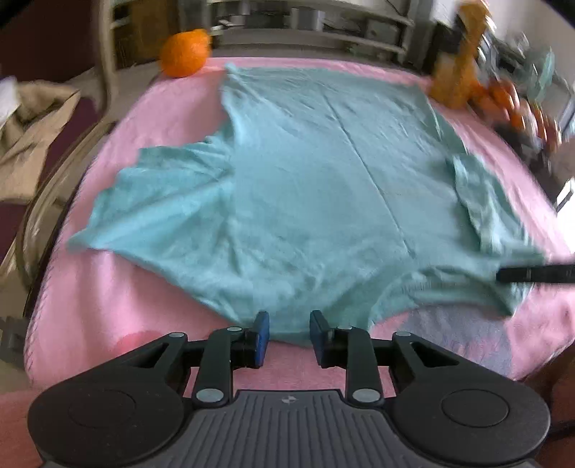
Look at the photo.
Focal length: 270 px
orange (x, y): (184, 53)
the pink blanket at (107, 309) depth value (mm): 158
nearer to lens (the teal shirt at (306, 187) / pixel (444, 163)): teal shirt at (306, 187)
